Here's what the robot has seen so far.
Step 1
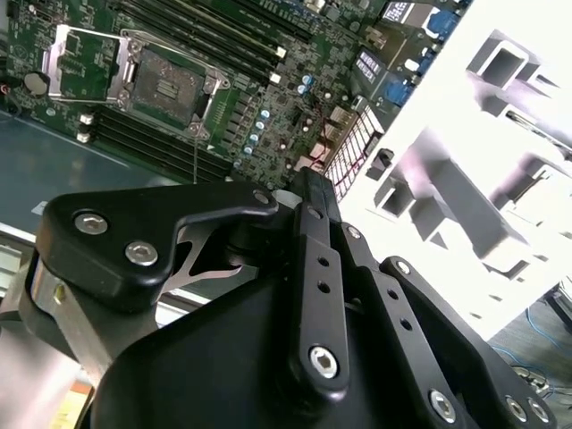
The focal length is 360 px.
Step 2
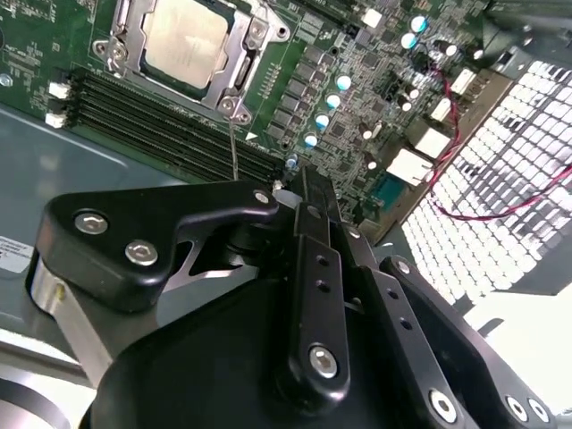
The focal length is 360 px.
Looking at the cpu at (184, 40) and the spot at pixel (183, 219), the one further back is the cpu at (184, 40).
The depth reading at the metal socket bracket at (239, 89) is 0.22 metres.
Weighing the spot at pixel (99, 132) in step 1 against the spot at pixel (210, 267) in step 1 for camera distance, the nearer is the spot at pixel (210, 267) in step 1.
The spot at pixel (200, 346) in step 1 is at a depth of 0.06 metres.
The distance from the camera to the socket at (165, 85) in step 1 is 0.33 metres.
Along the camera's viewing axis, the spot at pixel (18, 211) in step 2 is 0.18 metres out.
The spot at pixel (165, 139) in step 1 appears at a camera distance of 0.36 metres.
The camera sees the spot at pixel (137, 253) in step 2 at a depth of 0.07 metres.
